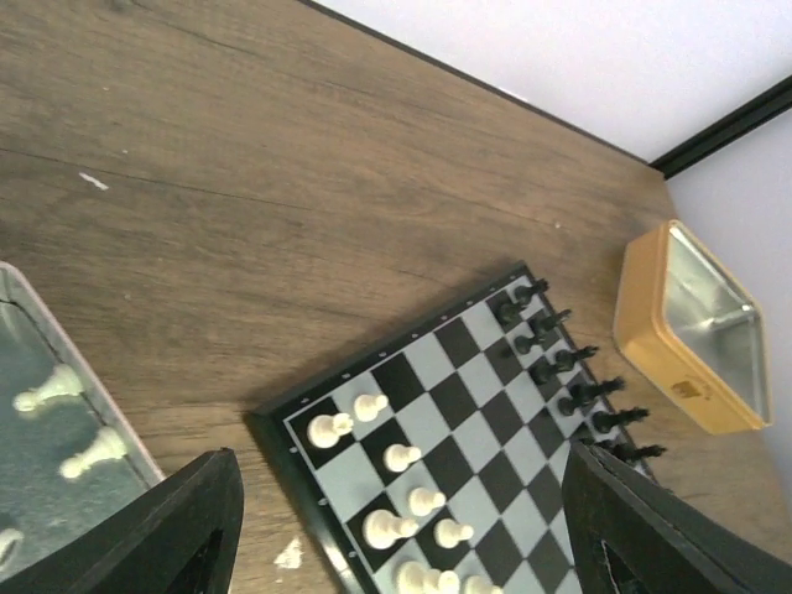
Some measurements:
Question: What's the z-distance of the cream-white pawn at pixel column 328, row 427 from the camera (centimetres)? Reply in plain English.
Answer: Around 26.8 cm.

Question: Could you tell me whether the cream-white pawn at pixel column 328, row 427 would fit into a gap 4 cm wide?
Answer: yep

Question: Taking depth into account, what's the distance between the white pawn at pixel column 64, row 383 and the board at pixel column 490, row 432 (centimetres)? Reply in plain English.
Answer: 25.4 cm or so.

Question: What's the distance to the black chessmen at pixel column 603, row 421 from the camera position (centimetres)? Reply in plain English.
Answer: 40.0 cm.

